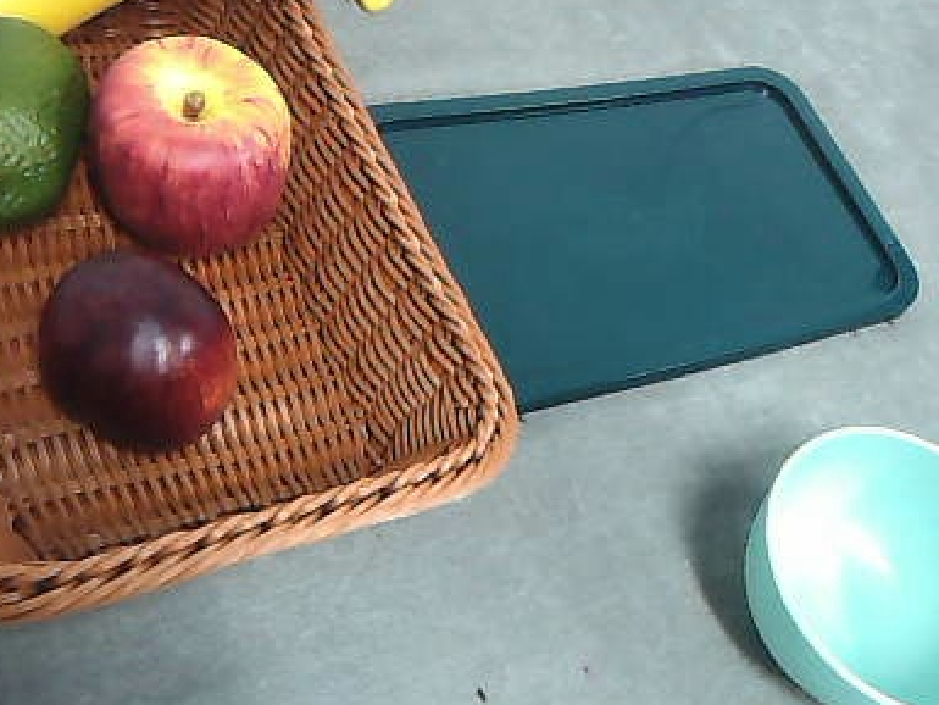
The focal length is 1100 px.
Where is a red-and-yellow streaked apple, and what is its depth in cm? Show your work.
Pixel: (189, 145)
Edge pixels: (90, 136), (289, 155)
Span in pixels = √((289 - 90)² + (155 - 136)²) = 200 px
Physical span ≈ 6.6 cm
Depth = focal length × physical span / span in pixels = 1100 × 6.6 / 200 = 36.3 cm
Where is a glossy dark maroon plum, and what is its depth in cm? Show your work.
Pixel: (137, 347)
Edge pixels: (86, 424), (189, 278)
Span in pixels = √((189 - 86)² + (424 - 278)²) = 179 px
Physical span ≈ 5.8 cm
Depth = focal length × physical span / span in pixels = 1100 × 5.8 / 179 = 35.6 cm
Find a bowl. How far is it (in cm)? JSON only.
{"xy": [898, 576], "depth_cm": 48.6}
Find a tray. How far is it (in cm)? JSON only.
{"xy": [645, 225], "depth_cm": 52.7}
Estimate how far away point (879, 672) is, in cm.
46.1
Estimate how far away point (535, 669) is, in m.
0.411
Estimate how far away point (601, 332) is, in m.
0.488
